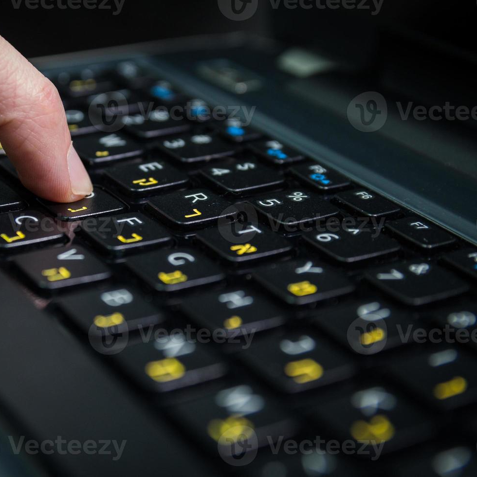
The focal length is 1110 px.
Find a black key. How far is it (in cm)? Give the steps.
Pixel: (375, 419)
Edge pixels: (312, 411), (432, 428)
Apparent size = √((432 - 312)² + (428 - 411)²) = 121 px
True size ≈ 1.6 cm
Distance from the camera = focal length × true size / apparent size = 1110 × 1.6 / 121 = 14.7 cm
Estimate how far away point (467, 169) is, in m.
0.219
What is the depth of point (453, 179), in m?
0.215
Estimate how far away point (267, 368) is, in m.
0.153
